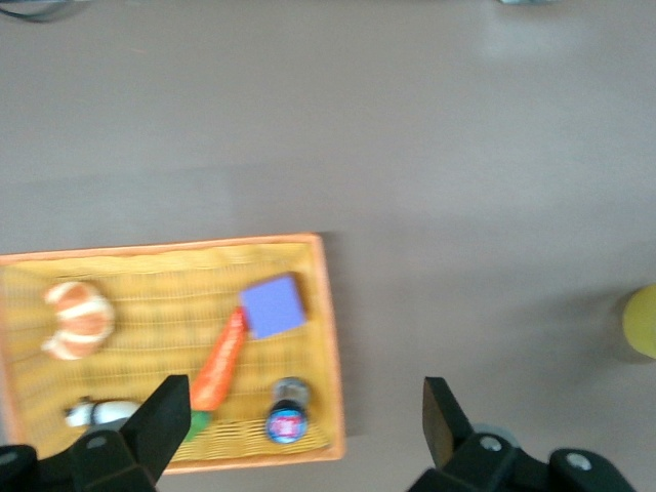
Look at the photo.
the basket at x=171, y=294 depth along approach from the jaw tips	36.0 centimetres
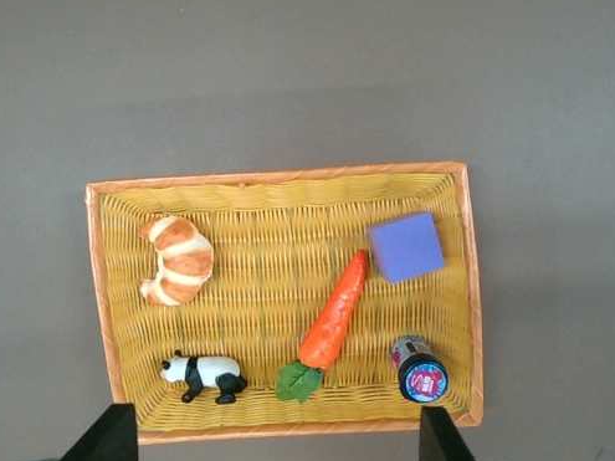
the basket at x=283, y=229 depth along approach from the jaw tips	39.8 centimetres
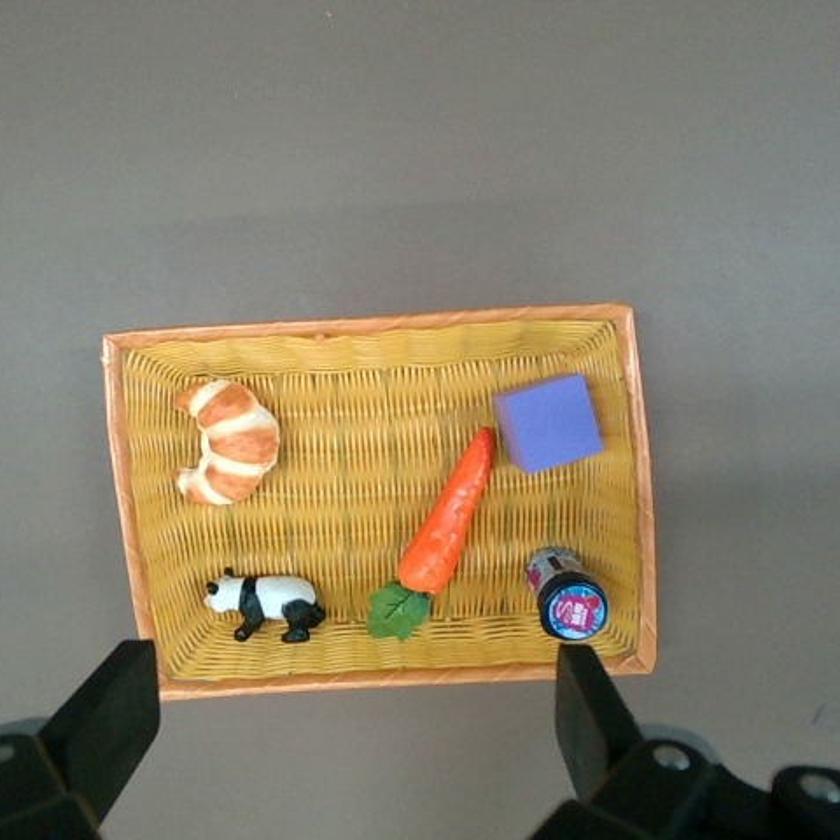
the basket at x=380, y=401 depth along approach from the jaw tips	40.3 centimetres
